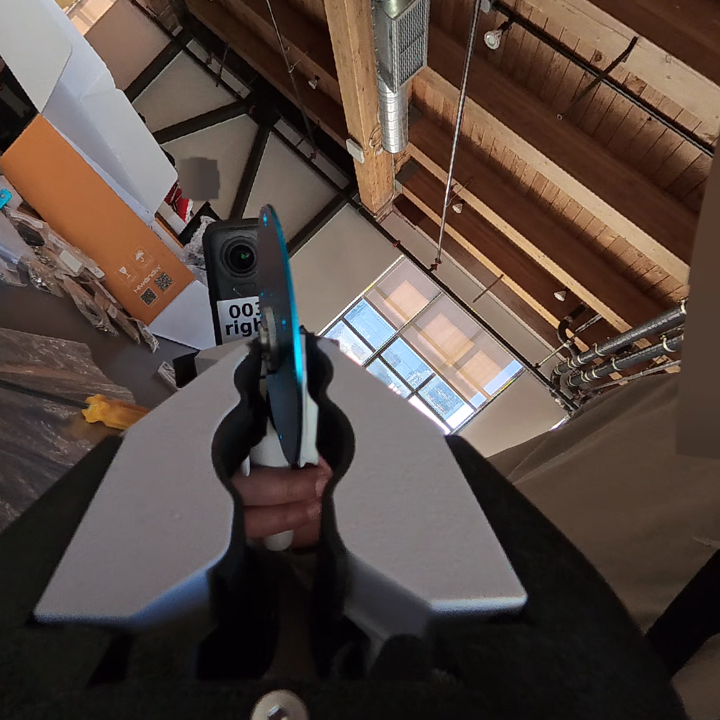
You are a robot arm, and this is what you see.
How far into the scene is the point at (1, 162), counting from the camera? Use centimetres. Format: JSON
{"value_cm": 54.0}
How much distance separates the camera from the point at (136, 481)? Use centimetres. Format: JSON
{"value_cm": 7.7}
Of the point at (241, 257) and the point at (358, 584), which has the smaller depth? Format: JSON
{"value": "point at (358, 584)"}
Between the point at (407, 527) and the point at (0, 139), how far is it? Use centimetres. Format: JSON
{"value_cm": 372.9}
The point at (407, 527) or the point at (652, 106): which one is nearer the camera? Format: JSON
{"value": "point at (407, 527)"}
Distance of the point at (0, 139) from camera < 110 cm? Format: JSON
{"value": false}
